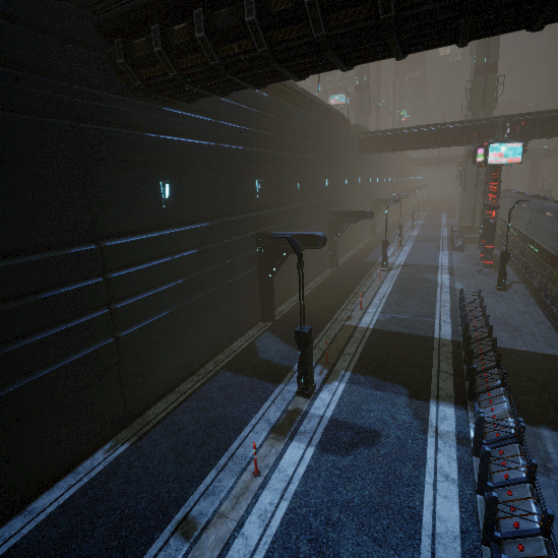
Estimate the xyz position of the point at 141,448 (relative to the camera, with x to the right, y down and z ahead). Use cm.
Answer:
(-401, 492, 970)

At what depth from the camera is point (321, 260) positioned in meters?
27.1

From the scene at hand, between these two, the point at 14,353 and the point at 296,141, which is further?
the point at 296,141

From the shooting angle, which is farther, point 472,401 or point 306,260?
point 306,260

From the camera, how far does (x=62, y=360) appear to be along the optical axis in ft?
27.9

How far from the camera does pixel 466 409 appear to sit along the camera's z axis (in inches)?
423

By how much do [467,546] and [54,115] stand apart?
43.3 ft

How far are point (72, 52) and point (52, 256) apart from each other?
17.0ft

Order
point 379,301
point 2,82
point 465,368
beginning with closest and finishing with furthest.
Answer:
point 2,82, point 465,368, point 379,301

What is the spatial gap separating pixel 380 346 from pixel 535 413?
18.6 ft

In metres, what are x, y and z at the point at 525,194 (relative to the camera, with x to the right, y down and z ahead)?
(25.71, -8.88, 33.93)

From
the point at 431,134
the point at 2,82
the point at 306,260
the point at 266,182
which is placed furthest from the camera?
the point at 431,134

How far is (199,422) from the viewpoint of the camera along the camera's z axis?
1066 centimetres

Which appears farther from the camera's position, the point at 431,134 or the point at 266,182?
the point at 431,134

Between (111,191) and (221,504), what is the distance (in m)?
8.79

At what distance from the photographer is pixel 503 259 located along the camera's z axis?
20.4m

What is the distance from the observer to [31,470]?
8.24 m

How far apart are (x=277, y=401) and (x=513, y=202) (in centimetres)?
3859

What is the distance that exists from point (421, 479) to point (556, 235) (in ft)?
89.1

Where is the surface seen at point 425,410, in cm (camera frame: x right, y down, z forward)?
(468, 417, 1077)

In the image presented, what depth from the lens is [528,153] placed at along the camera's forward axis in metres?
70.7

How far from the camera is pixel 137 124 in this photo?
9.70 meters

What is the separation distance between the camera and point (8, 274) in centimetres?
713
